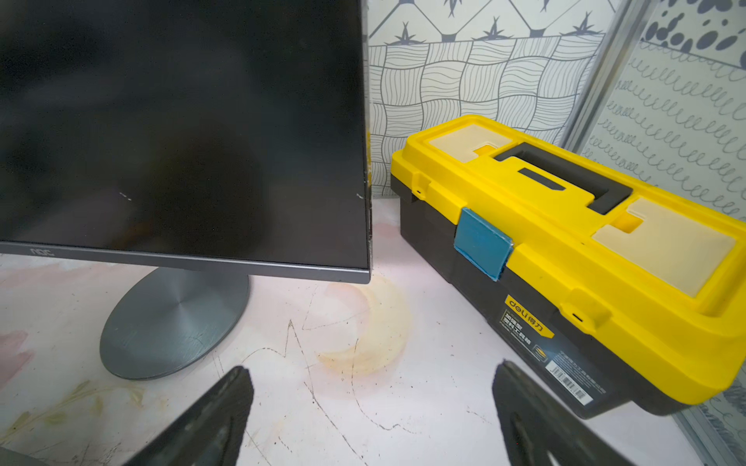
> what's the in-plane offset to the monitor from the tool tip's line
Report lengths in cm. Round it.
Left 10 cm; up 8 cm.
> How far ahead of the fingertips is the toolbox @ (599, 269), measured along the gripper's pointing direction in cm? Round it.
About 11 cm.
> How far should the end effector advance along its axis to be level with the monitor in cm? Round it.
About 9 cm.
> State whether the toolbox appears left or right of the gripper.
Right.
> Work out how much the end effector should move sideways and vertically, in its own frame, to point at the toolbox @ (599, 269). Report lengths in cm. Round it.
Right 18 cm; down 3 cm.
